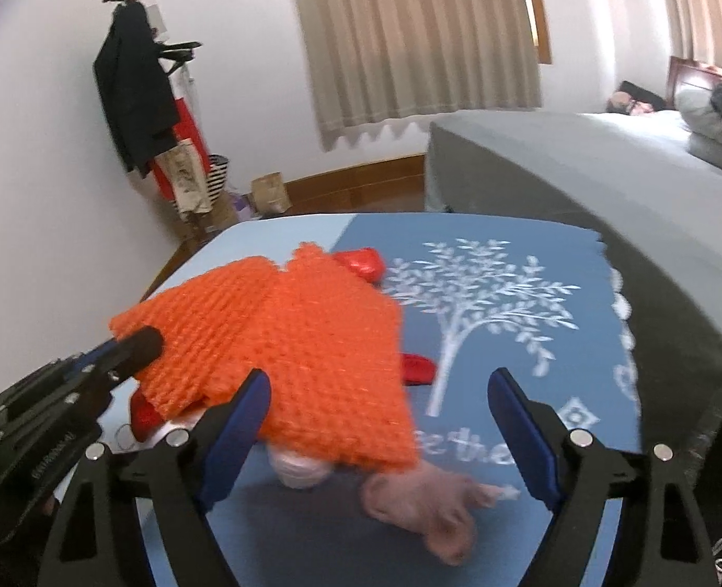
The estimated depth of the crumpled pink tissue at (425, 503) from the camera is 12 centimeters.
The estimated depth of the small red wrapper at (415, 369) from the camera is 21 centimeters.
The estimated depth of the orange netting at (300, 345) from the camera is 16 centimeters.
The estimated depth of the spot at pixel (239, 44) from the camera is 144 centimeters.
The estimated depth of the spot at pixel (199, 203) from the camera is 130 centimeters.
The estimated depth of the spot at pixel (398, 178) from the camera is 206 centimeters.
